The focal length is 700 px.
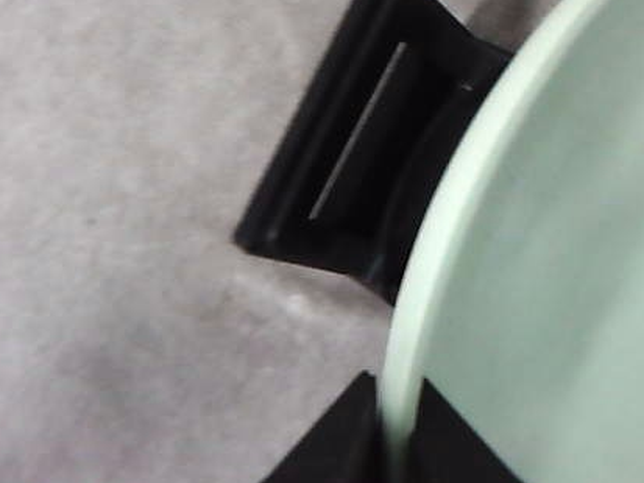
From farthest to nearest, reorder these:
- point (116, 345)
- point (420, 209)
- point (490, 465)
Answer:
point (116, 345)
point (420, 209)
point (490, 465)

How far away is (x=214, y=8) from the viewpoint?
377 mm

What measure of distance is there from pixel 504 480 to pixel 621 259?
0.09 meters

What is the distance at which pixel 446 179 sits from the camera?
0.354 feet

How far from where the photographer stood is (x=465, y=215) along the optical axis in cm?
10.6

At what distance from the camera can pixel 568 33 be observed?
106 millimetres

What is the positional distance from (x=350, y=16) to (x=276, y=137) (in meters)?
0.12

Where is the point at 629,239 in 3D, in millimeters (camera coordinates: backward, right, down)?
(-156, 70, 0)

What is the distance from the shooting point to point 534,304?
0.15 metres

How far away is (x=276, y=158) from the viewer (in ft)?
0.78

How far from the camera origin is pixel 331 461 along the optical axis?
0.09 meters

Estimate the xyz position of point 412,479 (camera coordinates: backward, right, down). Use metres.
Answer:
(-0.097, 0.012, 0.033)

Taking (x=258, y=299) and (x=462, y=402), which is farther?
(x=258, y=299)

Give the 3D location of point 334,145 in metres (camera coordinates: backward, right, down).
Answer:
(-0.250, 0.004, -0.034)

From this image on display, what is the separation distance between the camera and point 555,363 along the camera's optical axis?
0.16 metres

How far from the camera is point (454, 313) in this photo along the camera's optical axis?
0.14 meters

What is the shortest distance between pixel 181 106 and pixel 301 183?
16.1cm

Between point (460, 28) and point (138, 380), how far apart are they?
0.788ft

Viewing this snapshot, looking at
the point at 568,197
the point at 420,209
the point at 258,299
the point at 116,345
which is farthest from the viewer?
the point at 116,345

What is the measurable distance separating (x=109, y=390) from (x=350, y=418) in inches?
12.25

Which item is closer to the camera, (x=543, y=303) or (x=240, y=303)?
(x=543, y=303)

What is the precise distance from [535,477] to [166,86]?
298 mm

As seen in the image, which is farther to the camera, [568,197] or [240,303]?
[240,303]
